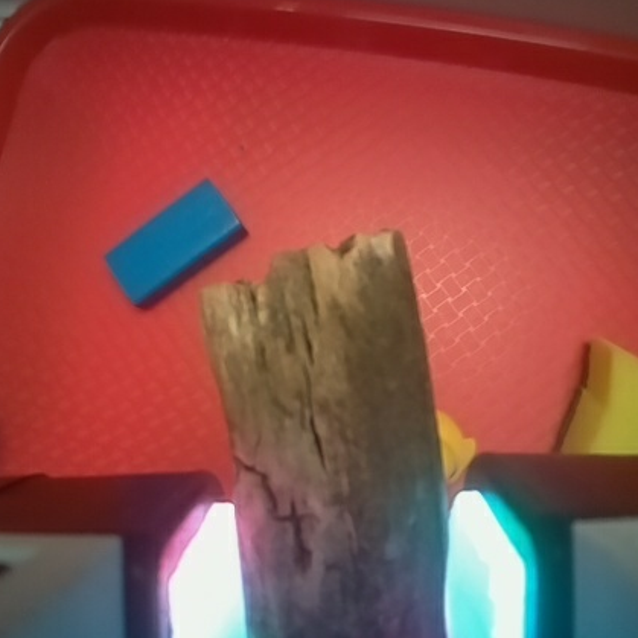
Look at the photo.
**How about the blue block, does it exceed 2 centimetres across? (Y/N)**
Y.

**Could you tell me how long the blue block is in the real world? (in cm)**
6.2

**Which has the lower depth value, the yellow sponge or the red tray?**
yellow sponge

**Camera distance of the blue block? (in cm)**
22.9

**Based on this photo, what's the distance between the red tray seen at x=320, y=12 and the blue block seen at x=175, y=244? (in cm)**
13.1

